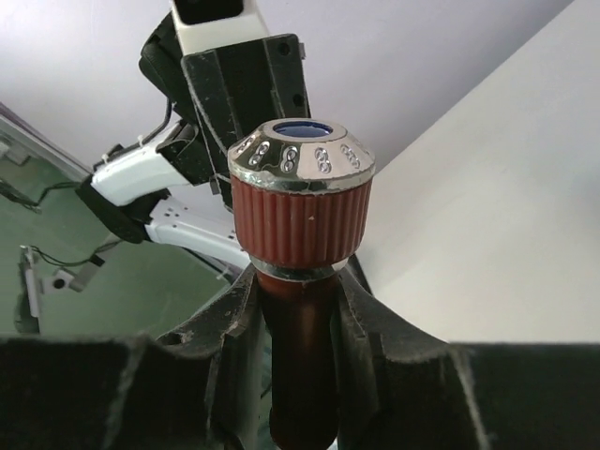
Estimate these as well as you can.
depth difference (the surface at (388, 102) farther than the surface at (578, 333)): 43.3 cm
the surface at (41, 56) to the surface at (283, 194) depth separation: 57.5 cm
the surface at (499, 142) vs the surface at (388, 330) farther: the surface at (499, 142)
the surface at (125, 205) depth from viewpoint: 52.0 cm
